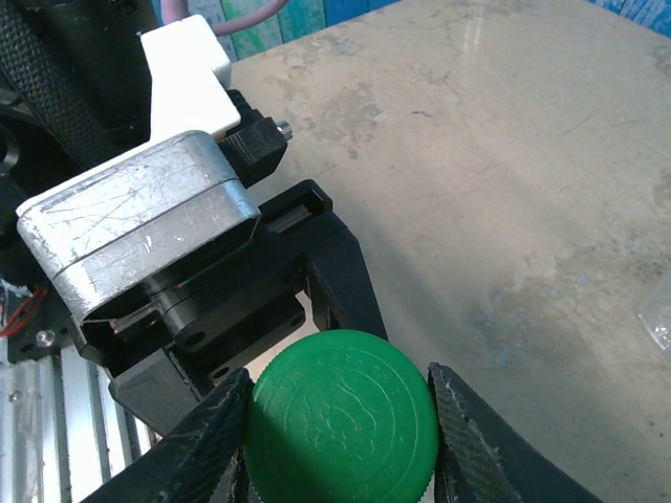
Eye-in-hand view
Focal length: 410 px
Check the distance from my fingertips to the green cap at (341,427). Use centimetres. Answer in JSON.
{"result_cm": 1.9}
